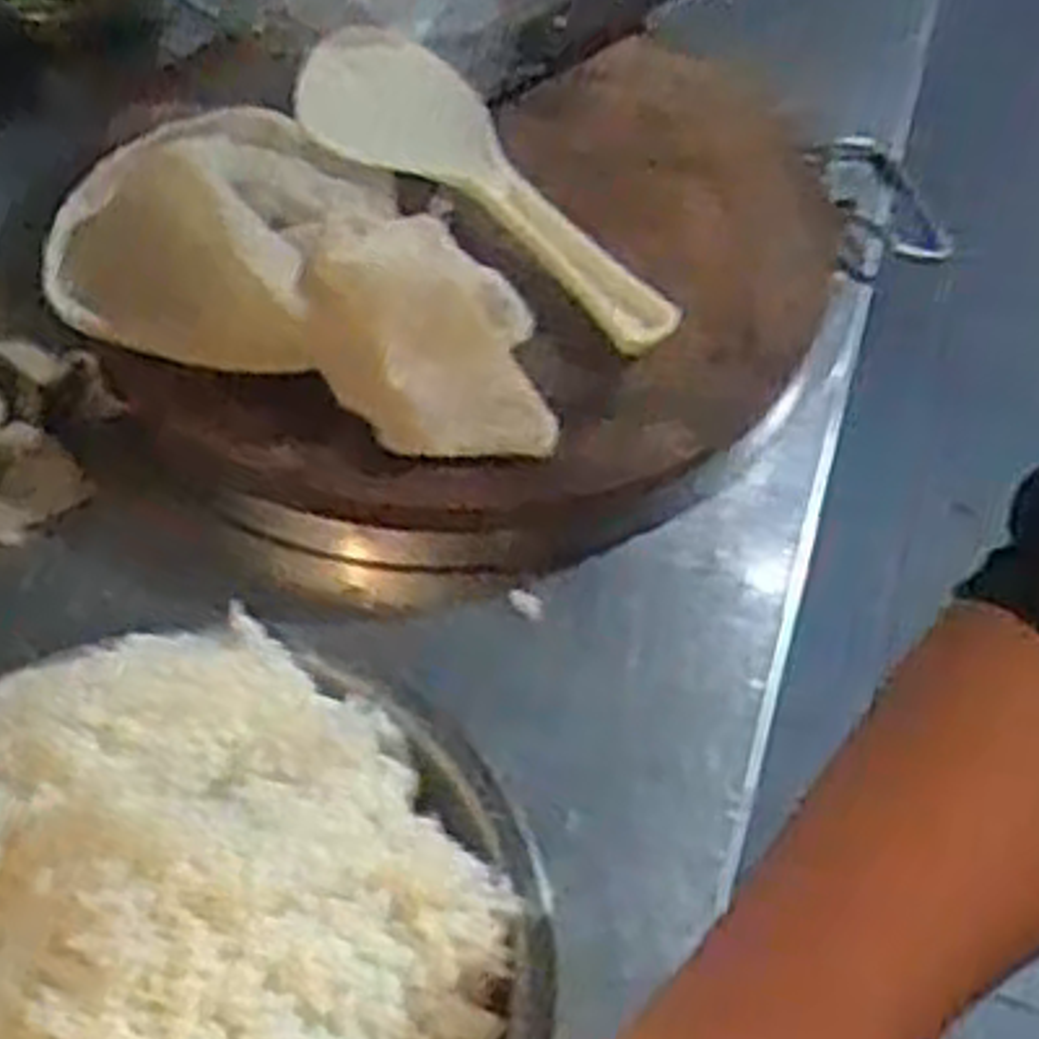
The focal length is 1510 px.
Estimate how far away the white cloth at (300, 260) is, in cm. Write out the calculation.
Edge pixels: (49, 231), (557, 426)
Actual span: about 23.8 cm
Span in pixels = sqrt((557 - 49)^2 + (426 - 231)^2) = 544 px
Distance from the camera = focal length * actual span / span in pixels = 1510 * 23.8 / 544 = 66.1 cm
